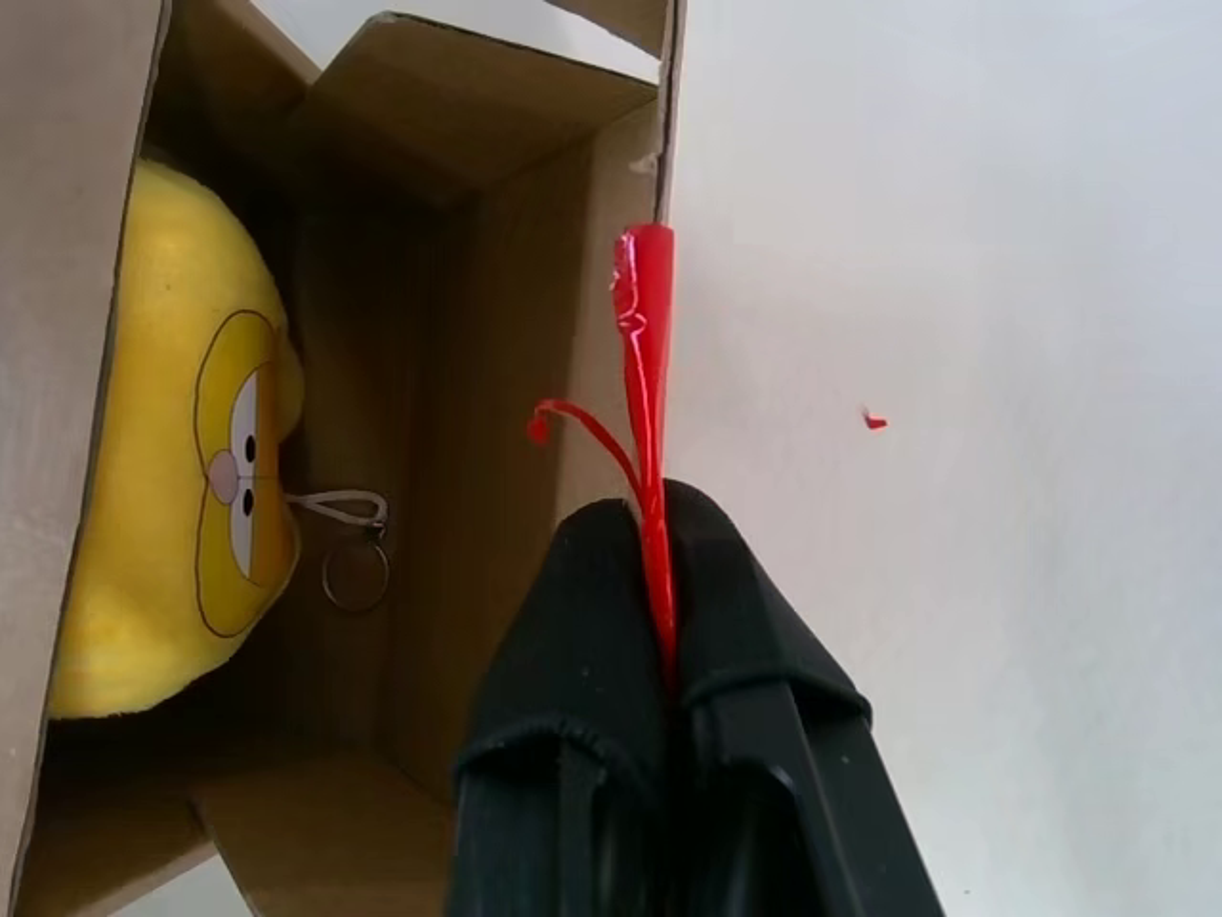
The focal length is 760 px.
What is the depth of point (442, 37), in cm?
12.1
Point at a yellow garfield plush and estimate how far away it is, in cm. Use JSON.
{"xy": [188, 539], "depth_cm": 11.2}
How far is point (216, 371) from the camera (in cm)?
12.1
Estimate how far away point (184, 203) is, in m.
0.121
